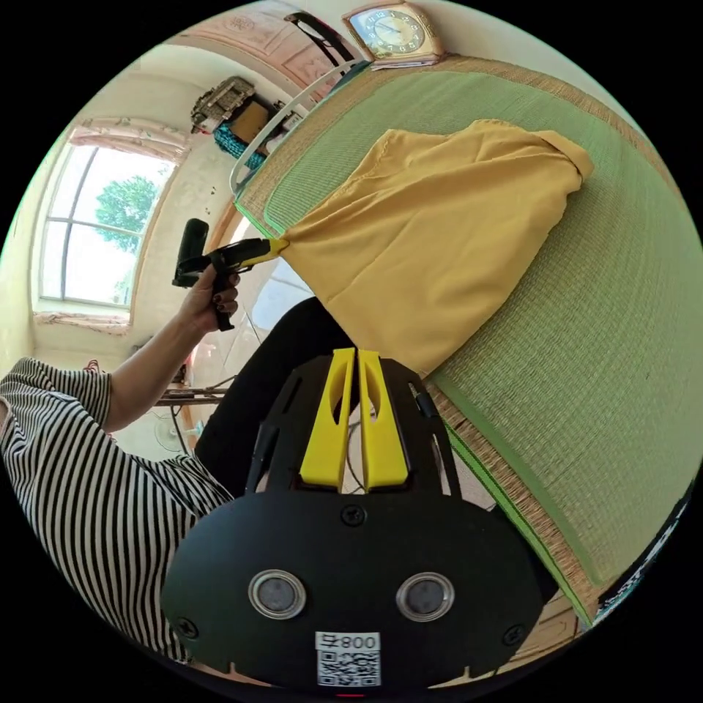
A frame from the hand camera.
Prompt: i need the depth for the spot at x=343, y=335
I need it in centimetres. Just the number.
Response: 26.5

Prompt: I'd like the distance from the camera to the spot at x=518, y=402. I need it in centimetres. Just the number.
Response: 15.9

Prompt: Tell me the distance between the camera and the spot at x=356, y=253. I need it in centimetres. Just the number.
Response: 25.2

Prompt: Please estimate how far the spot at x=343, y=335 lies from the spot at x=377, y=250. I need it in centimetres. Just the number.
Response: 11.8

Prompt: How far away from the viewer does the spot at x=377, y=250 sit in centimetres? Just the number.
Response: 23.7

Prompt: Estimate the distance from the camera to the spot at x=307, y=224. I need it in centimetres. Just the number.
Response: 29.6

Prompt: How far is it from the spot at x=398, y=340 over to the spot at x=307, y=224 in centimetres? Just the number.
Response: 25.1

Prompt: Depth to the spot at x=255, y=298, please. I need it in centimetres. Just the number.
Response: 159.8

